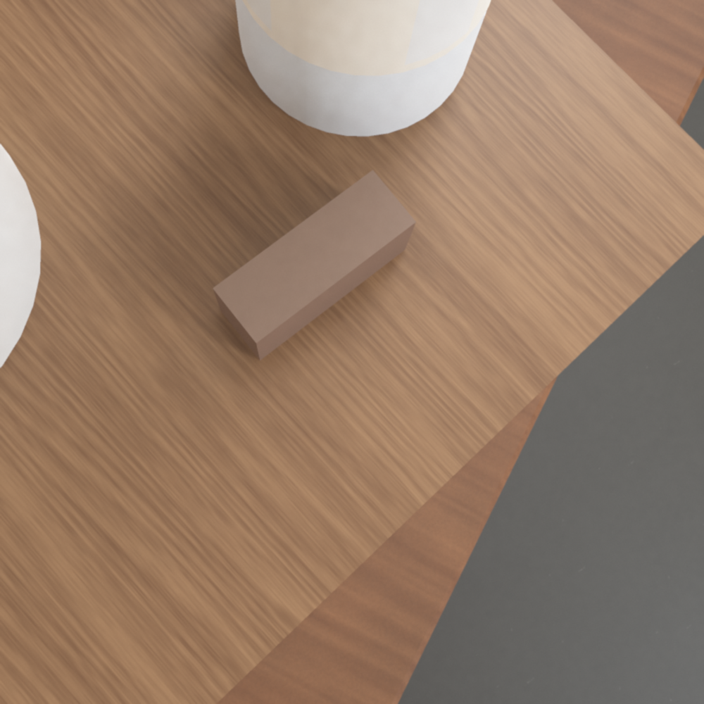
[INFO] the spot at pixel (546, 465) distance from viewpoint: 121 centimetres.
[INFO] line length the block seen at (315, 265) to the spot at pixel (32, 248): 9 centimetres.
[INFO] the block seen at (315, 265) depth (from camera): 25 centimetres.
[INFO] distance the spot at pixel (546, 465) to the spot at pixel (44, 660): 102 centimetres.
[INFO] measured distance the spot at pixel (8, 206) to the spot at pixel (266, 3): 9 centimetres.
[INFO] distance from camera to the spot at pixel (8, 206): 25 centimetres.
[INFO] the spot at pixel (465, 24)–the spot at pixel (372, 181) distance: 5 centimetres.
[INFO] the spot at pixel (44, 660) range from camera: 25 centimetres.
